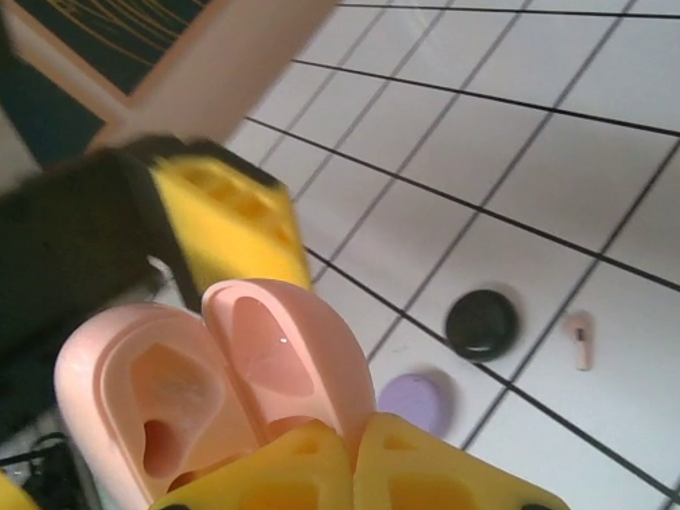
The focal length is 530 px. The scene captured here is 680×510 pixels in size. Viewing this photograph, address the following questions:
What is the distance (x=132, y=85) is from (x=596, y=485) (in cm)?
65.7

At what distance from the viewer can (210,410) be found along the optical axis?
0.085 metres

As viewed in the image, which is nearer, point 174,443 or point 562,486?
point 174,443

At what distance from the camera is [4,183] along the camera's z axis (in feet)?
0.542

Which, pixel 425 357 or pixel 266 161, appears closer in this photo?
pixel 425 357

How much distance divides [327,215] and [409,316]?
153 millimetres

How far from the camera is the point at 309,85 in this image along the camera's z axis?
0.652 metres

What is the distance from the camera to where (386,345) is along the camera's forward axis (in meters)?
0.393

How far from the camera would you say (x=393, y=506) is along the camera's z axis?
0.064m

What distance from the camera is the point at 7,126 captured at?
161mm

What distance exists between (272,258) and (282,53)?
0.687 m

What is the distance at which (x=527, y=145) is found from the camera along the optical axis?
41.4cm

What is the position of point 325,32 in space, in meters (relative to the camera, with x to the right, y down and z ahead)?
(-0.019, -0.295, 0.701)

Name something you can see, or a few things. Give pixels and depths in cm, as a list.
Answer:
- round black case (481, 324): 34.0 cm
- pale pink earbud (578, 340): 30.5 cm
- pink charging case (203, 376): 8.5 cm
- light purple case (417, 397): 33.7 cm

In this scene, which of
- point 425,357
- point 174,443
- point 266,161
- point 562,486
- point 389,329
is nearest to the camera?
point 174,443

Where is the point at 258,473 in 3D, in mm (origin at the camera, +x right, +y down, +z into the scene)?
(-11, 30, 72)

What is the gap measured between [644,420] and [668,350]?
41 mm

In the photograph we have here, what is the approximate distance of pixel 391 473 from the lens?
0.071m
